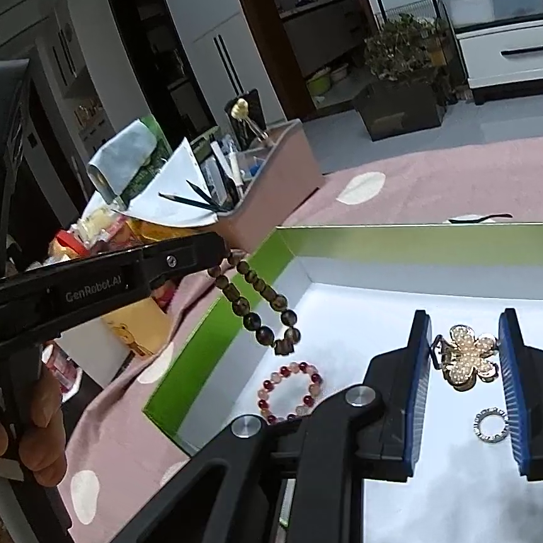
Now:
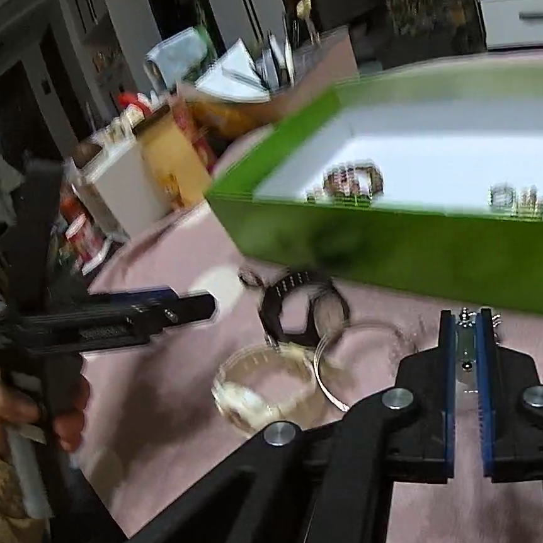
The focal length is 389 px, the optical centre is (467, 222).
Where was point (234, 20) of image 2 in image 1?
[211, 71]
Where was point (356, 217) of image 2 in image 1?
hidden
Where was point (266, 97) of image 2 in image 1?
[211, 218]
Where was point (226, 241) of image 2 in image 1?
hidden
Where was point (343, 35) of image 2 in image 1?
[296, 129]
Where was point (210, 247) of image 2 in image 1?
hidden
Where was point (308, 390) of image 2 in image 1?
out of view
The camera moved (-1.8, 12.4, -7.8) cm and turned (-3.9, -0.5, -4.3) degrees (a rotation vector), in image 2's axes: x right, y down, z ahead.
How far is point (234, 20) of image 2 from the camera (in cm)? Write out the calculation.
In image 1: (211, 71)
Lens distortion: too large to triangulate
Depth by eye ≈ 230.7 cm
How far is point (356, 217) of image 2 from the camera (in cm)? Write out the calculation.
In image 1: hidden, so can't triangulate
Depth by eye ≈ 20.3 cm
